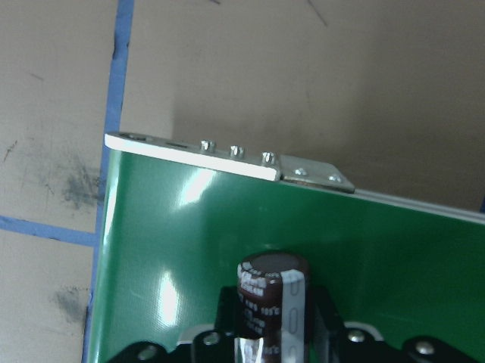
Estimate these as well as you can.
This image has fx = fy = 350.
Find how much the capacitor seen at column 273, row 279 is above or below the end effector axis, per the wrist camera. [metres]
Up: 0.022 m
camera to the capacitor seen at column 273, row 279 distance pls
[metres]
0.137 m
